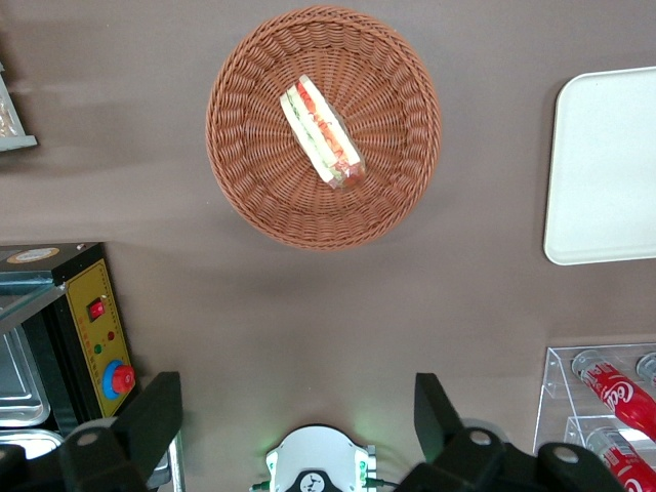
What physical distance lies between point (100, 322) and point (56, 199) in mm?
193

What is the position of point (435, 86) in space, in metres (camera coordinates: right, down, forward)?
(0.137, -0.217, 0.522)

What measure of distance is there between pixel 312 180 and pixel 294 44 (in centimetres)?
17.1

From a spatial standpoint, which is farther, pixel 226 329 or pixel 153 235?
pixel 226 329

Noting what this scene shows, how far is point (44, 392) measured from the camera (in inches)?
21.76

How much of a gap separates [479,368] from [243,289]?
0.415 m

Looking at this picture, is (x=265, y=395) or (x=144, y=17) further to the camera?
(x=265, y=395)

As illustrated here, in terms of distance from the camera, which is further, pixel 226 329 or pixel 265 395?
pixel 265 395

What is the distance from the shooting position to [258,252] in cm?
60.6

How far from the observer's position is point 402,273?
0.613 metres

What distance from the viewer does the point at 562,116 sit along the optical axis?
52.9cm

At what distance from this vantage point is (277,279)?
24.43 inches

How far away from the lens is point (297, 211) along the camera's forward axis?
0.567 metres

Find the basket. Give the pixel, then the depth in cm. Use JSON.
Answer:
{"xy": [395, 128], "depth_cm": 52.7}

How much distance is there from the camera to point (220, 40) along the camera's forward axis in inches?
20.01

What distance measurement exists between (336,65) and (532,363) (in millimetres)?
562

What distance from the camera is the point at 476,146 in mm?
546

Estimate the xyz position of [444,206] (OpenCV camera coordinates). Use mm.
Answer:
(165, -65, 576)
